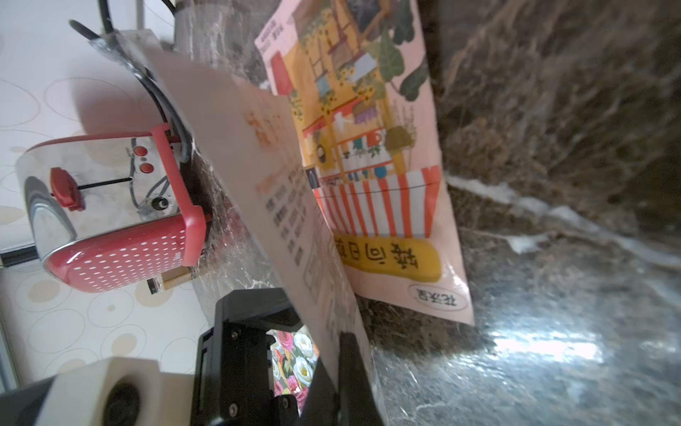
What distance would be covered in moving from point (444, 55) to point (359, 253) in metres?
0.103

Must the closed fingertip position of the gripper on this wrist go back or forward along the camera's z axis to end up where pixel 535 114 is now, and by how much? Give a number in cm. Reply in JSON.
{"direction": "back", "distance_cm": 1.8}

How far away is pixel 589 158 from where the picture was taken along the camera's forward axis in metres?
0.071

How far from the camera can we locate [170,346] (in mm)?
786

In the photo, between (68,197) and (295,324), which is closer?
(295,324)

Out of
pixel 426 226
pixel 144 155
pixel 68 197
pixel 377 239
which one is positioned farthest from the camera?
pixel 144 155

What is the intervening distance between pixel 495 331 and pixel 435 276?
0.032 meters

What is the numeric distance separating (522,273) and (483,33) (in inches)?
3.25

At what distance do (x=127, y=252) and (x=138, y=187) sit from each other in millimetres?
87

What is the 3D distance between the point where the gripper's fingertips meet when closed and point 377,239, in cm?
5.8

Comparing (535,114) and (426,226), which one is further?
(426,226)

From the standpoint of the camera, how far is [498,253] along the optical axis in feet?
0.315

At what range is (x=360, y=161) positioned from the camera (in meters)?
0.131

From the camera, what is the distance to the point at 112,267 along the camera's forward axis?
352mm

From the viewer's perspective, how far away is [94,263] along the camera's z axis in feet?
1.046

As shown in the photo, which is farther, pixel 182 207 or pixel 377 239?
pixel 182 207

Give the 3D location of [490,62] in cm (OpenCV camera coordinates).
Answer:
(5.2, -4.8, 8.2)

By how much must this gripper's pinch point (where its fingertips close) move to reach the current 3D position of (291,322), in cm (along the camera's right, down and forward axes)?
(-3.8, 3.2, 9.5)

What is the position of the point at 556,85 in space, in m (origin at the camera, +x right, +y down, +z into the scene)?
(0.066, -0.036, 0.072)

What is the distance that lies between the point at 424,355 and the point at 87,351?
3.254 feet

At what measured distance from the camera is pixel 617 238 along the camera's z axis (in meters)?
0.071

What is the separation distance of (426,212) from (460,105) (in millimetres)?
44

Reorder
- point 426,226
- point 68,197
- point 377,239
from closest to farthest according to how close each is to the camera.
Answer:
1. point 426,226
2. point 377,239
3. point 68,197

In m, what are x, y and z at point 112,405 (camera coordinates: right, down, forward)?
(-0.087, 0.070, 0.092)

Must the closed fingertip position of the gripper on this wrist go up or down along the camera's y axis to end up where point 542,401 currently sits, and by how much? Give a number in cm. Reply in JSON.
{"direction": "down", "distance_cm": 2.3}

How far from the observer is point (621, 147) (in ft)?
0.218

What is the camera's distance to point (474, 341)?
0.372 feet
